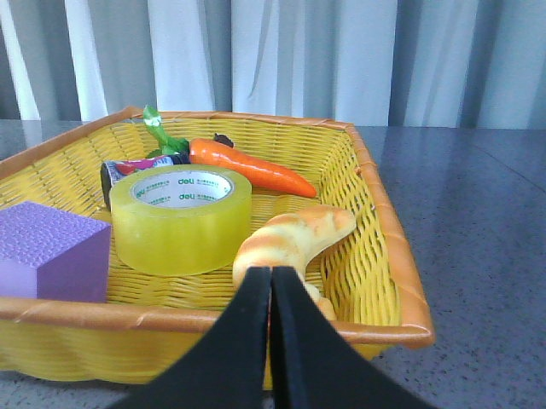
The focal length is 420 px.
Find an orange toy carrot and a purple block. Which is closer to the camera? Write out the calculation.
Orange toy carrot: at (268, 175), depth ≈ 43.2 cm
Purple block: at (54, 249), depth ≈ 22.1 cm
Compare the depths: 22.1 < 43.2
Closer to the camera: purple block
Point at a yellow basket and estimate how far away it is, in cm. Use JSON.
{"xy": [124, 340], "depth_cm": 18.3}
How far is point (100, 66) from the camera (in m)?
0.704
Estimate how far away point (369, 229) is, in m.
0.269
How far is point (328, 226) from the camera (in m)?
0.291
